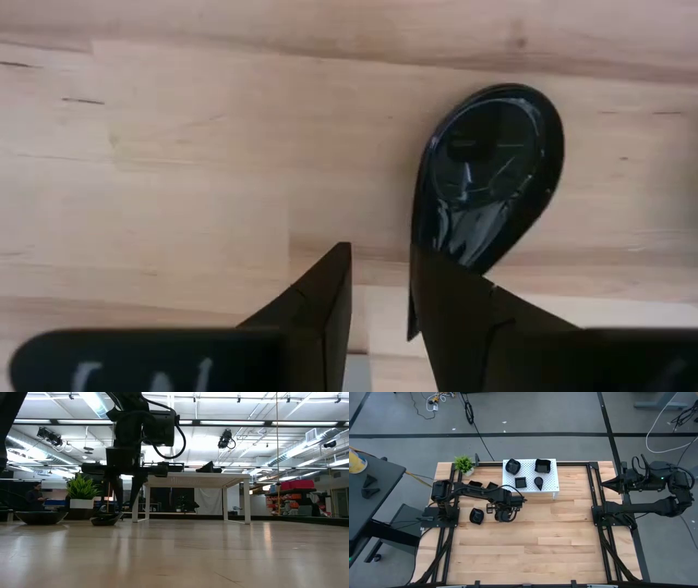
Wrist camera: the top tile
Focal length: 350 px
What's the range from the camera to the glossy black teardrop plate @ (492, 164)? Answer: 4.4 in
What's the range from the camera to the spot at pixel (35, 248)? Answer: 5.7 in
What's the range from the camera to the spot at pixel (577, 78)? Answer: 4.5 in
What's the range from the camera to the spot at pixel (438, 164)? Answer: 4.3 in
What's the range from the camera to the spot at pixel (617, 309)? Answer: 6.1 in
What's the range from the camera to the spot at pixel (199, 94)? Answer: 4.7 in
